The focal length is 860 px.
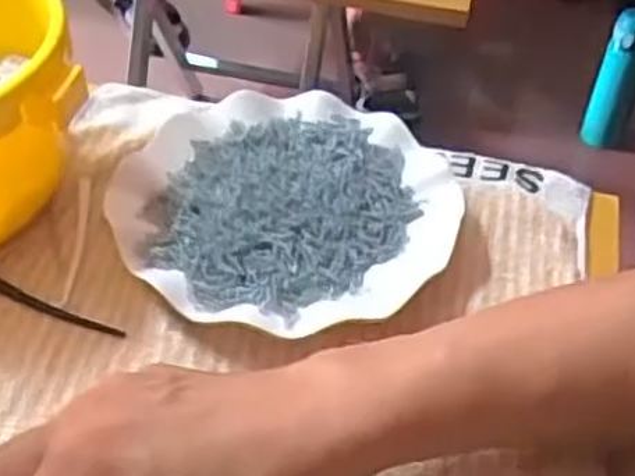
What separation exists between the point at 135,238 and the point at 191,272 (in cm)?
3.8

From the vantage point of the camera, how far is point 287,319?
41.0 cm

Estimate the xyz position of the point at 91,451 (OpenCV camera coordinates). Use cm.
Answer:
(-7.6, 7.2, 29.0)

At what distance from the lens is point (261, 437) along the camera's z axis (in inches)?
11.92

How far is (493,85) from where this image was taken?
1542mm

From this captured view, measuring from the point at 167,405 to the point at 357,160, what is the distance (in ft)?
0.730

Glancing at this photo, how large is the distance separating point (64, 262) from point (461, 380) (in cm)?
23.7

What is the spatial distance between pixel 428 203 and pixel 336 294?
0.277ft

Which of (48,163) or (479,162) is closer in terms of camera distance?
(48,163)

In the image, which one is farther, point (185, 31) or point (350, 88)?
point (350, 88)

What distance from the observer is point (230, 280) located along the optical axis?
0.424m

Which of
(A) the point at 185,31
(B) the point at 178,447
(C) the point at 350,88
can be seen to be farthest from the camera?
(C) the point at 350,88

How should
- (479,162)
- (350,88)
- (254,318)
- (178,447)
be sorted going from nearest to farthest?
(178,447) < (254,318) < (479,162) < (350,88)

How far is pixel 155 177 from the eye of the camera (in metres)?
0.476

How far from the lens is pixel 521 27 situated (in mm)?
1484

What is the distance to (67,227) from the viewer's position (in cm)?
47.1

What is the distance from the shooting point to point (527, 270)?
0.461 m

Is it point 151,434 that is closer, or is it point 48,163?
point 151,434

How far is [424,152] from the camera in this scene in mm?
504

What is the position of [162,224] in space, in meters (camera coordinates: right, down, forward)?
(-0.083, -0.007, 0.458)

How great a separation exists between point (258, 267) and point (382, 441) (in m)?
0.145

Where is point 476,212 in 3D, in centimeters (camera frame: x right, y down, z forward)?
(9.3, -1.5, 49.5)

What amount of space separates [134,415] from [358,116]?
268 mm
